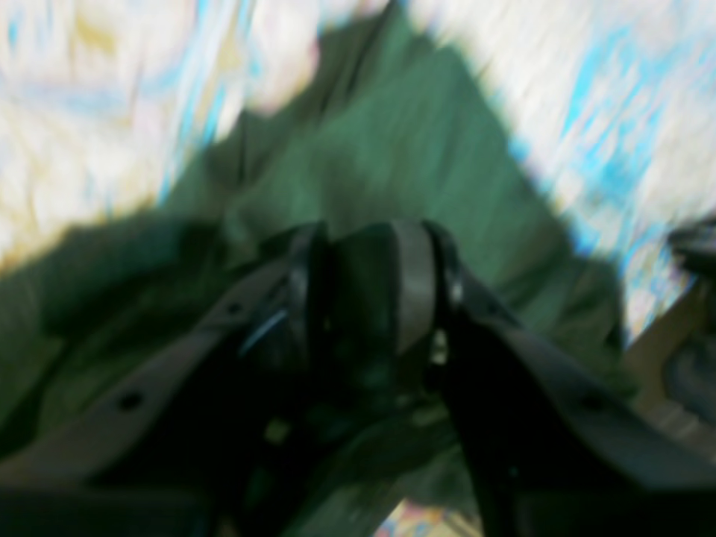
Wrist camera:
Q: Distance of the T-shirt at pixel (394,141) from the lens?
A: 178 mm
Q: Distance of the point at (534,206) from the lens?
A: 229 mm
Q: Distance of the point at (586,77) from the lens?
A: 244 mm
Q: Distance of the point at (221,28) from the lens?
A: 150 mm
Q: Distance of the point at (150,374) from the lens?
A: 69 mm
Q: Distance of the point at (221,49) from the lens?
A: 151 mm
